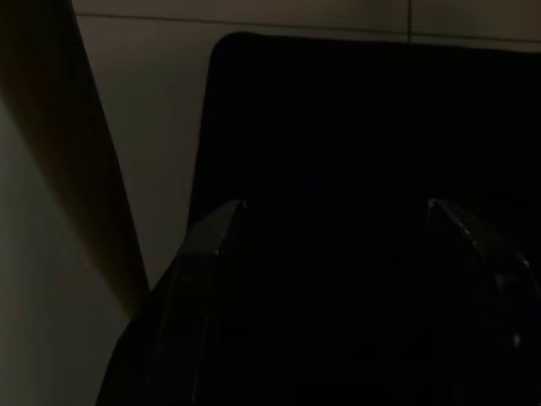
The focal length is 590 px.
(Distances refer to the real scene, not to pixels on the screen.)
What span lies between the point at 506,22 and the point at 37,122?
731 millimetres

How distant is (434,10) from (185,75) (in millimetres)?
377

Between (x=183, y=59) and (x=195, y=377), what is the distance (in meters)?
0.81

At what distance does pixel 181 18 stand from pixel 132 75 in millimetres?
114

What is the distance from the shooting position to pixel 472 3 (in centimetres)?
84.5

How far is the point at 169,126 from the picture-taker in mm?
815

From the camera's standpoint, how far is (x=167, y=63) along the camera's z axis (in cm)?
84.3

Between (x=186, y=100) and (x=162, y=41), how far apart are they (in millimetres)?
105

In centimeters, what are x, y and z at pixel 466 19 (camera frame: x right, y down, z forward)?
(28.8, -27.0, 83.8)

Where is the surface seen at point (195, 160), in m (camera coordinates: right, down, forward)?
(-0.100, -0.059, 0.794)

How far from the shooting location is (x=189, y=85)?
2.728ft

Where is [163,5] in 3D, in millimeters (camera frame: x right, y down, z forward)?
(-161, -298, 871)

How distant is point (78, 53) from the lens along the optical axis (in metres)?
0.29

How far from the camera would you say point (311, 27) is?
0.85 m

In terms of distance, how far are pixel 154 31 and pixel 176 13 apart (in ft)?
0.14

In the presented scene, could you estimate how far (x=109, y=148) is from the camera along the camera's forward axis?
15.01 inches

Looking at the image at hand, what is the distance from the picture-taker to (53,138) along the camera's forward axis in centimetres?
33.2

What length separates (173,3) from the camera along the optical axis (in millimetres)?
870
